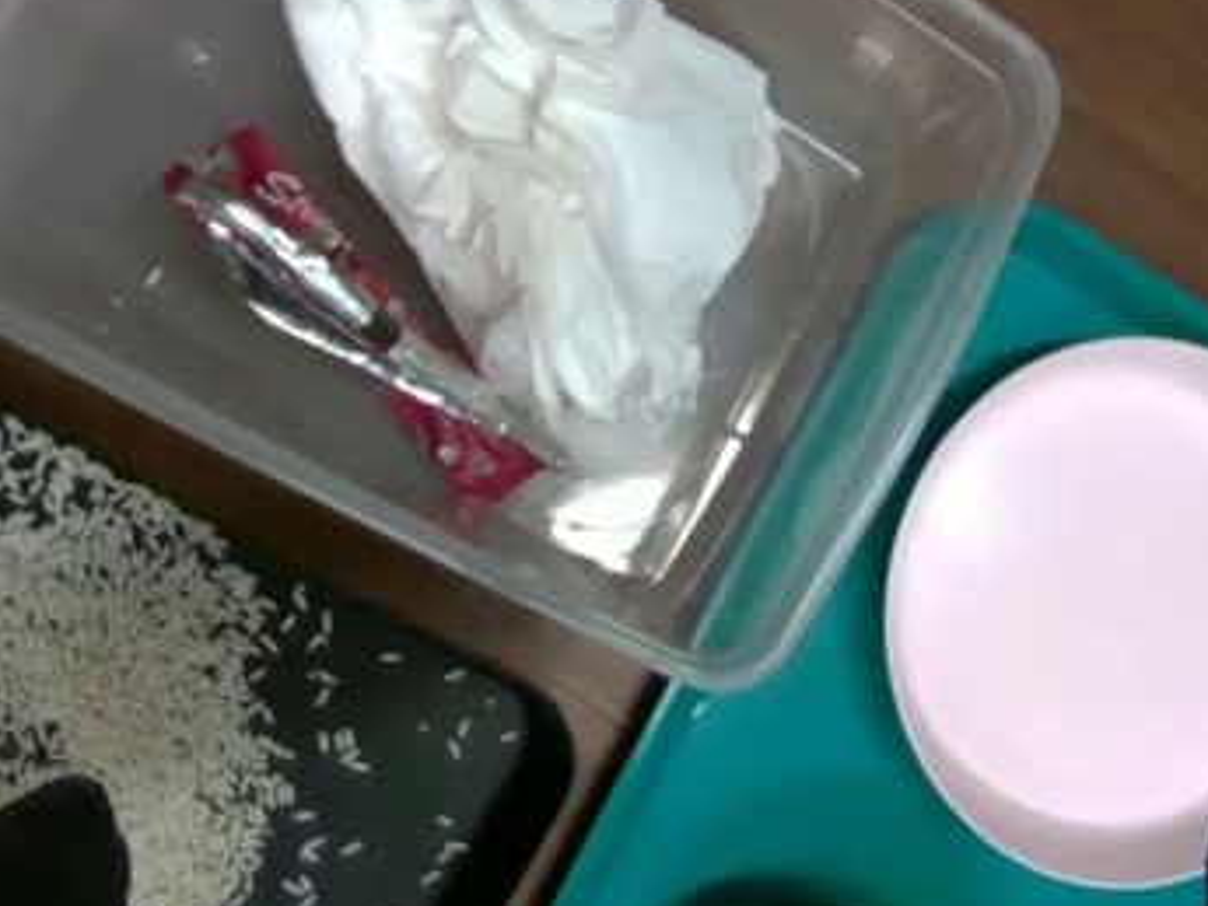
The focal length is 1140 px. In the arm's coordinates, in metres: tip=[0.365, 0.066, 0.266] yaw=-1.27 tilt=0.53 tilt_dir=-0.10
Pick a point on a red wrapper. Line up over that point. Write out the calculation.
Red wrapper: pixel (484, 466)
Spot straight below the gripper: (503, 603)
Error right in the picture ≈ 0.001 m
Error up in the picture ≈ 0.032 m
Picture right, in the arm's axes = (cos(yaw), sin(yaw)) = (cos(-1.27), sin(-1.27)) = (0.296, -0.955)
Picture up, in the arm's axes = (-sin(yaw), cos(yaw)) = (0.955, 0.296)
Move = error right × picture right + error up × picture up = 0.001 × (0.296, -0.955) + 0.032 × (0.955, 0.296) = (0.031, 0.009) m
Target = tip + move = (0.365, 0.066) + (0.031, 0.009) = (0.396, 0.075) m
Length of the move = √(0.031² + 0.009²) = 0.032 m
Lined up already (within 0.02 m)? 0.032 ≥ 0.02, so no
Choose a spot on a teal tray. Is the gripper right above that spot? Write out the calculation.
Teal tray: pixel (775, 806)
Spot straight below the gripper: (503, 603)
Error right in the picture ≈ 0.098 m
Error up in the picture ≈ -0.080 m
Picture right, in the arm's axes = (cos(yaw), sin(yaw)) = (cos(-1.27), sin(-1.27)) = (0.296, -0.955)
Picture up, in the arm's axes = (-sin(yaw), cos(yaw)) = (0.955, 0.296)
Move = error right × picture right + error up × picture up = 0.098 × (0.296, -0.955) + (-0.080) × (0.955, 0.296) = (-0.047, -0.117) m
Target = tip + move = (0.365, 0.066) + (-0.047, -0.117) = (0.318, -0.051) m
Length of the move = √((-0.047)² + (-0.117)²) = 0.126 m
Lined up (within 0.02 m)? 0.126 ≥ 0.02, so no
